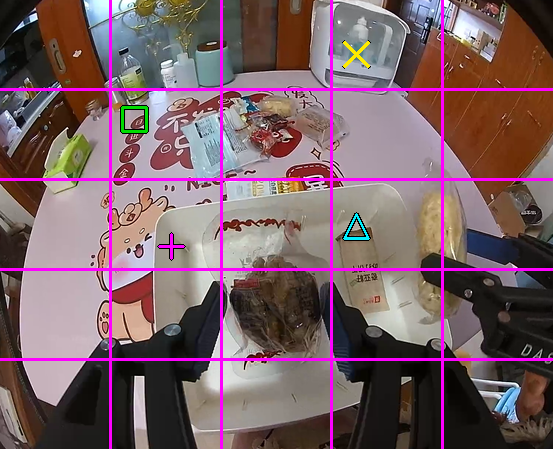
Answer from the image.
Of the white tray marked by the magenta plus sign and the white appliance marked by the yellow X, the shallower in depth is the white tray.
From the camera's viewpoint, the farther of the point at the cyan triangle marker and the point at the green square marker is the point at the green square marker.
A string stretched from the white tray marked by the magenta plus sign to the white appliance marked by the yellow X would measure 66.5 centimeters.
